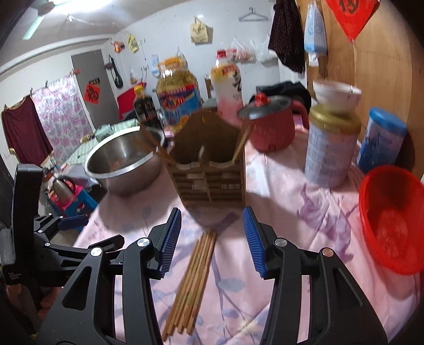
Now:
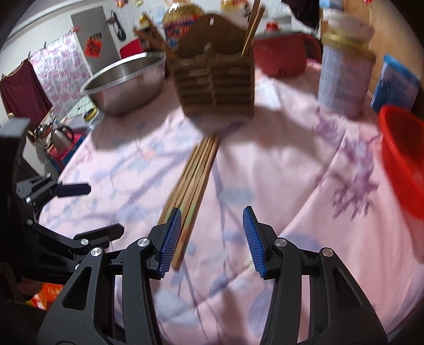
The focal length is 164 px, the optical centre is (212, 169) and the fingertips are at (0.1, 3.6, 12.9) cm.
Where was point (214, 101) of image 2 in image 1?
[210, 198]
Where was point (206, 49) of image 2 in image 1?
[200, 155]
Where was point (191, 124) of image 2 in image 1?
[191, 217]
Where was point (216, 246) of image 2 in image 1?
[218, 319]
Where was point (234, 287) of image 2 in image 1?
[232, 343]
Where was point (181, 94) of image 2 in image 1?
[180, 192]
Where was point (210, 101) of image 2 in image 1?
[207, 198]
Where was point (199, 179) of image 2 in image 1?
[202, 271]
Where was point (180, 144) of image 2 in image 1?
[184, 237]
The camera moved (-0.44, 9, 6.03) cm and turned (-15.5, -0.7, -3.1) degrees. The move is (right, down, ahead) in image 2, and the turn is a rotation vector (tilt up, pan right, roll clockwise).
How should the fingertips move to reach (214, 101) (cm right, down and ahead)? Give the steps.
In image 1: (210, 198)
Lens distortion: too large to triangulate
Depth by eye ≈ 27.7 cm
Right of the camera ≈ 0.4 cm
Down from the camera ≈ -12.3 cm
From the fingertips = (right, down, depth) − fingertips = (0.4, -12.3, 27.7) − (0.1, 3.6, 12.9) = (0.3, -15.9, 14.8) cm
Between the fingers? no
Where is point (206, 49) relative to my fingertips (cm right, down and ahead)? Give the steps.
In image 1: (200, 155)
Lens distortion: too large to triangulate
Depth by eye ≈ 20.5 cm
Right of the camera ≈ -0.9 cm
Down from the camera ≈ -18.8 cm
From the fingertips = (right, down, depth) − fingertips = (-0.9, -18.8, 20.5) − (0.1, 3.6, 12.9) = (-1.0, -22.4, 7.6) cm
Between the fingers? no
